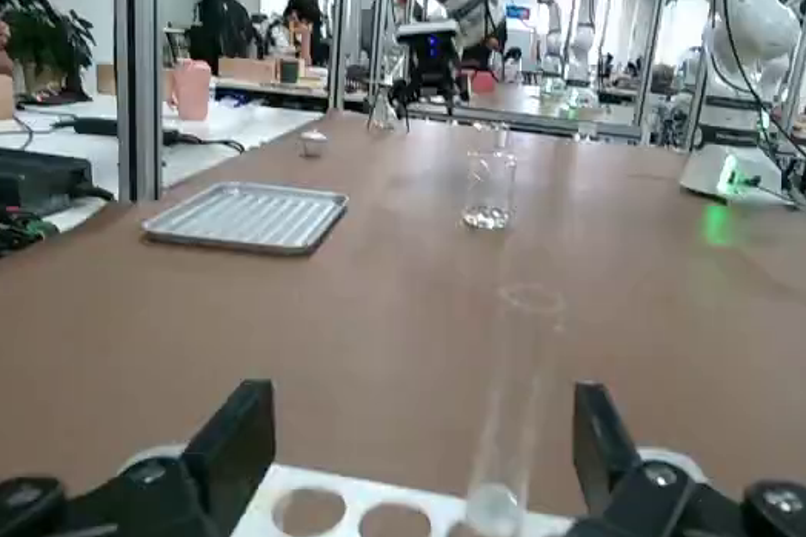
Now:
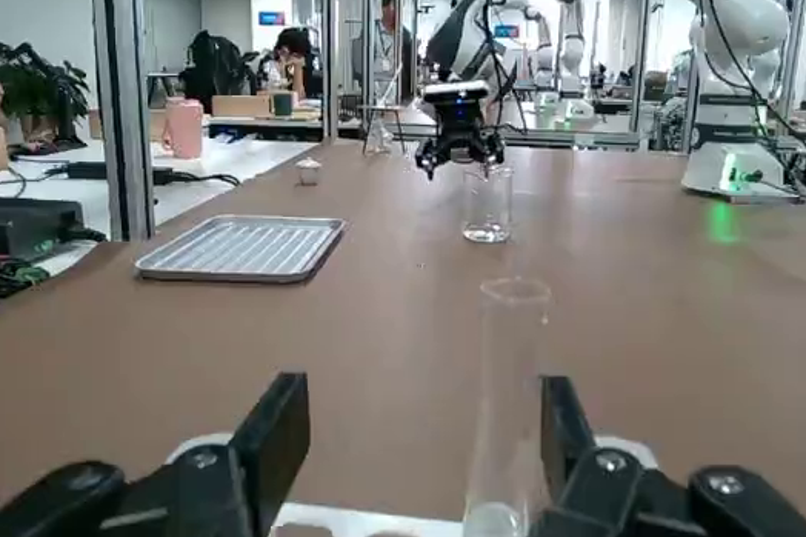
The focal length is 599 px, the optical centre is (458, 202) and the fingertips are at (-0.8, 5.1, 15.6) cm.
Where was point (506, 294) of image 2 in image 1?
[522, 301]
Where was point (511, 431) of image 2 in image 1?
[517, 420]
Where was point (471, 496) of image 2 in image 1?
[477, 478]
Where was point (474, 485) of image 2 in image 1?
[481, 469]
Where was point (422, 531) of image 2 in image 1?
[425, 504]
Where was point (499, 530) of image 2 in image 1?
[497, 505]
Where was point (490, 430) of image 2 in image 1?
[500, 421]
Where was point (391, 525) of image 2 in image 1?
[397, 496]
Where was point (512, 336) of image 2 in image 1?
[524, 340]
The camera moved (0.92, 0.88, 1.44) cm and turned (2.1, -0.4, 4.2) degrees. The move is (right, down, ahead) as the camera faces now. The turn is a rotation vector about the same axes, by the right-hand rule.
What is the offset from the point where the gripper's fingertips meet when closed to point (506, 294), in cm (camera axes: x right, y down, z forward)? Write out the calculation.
Same point in image 1: (522, 301)
Lens distortion: small
Without the rotation = (522, 301) rotated by (-2.1, 0.4, -4.2) degrees = (535, 319)
Shift in x = 535 − 506 = 29 px
Pixels from centre = 535 − 458 = 77 px
Depth = (focal length × move right − pixels from centre × move ahead) / shift = (599 × 0.92 − 77 × 1.44) / 29 = (551.08 − 110.88) / 29 = 440.2 / 29 = 15.2 cm
Right of the camera = (x − centre x) × depth / focal length = (506 − 458) × 15.2 / 599 = 1.2 cm
Down from the camera = (y − centre y) × depth / focal length = (294 − 202) × 15.2 / 599 = 2.3 cm
Offset = (right, down, depth) − fingertips = (1.2, 2.3, 15.2) − (-0.8, 5.1, 15.6) = (2.0, -2.8, -0.4) cm
Would closing now pinch that exact spot? no
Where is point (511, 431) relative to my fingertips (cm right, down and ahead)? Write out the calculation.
Same point in image 1: (517, 420)
Lens distortion: small
Without the rotation = (517, 420) rotated by (-2.1, 0.4, -4.2) degrees = (539, 440)
Shift in x = 539 − 511 = 28 px
Pixels from centre = 539 − 458 = 81 px
Depth = (focal length × move right − pixels from centre × move ahead) / shift = (599 × 0.92 − 81 × 1.44) / 28 = (551.08 − 116.64) / 28 = 434.44 / 28 = 15.5 cm
Right of the camera = (x − centre x) × depth / focal length = (511 − 458) × 15.5 / 599 = 1.4 cm
Down from the camera = (y − centre y) × depth / focal length = (431 − 202) × 15.5 / 599 = 5.9 cm
Offset = (right, down, depth) − fingertips = (1.4, 5.9, 15.5) − (-0.8, 5.1, 15.6) = (2.2, 0.8, -0.1) cm
Would closing now pinch that exact spot? maybe
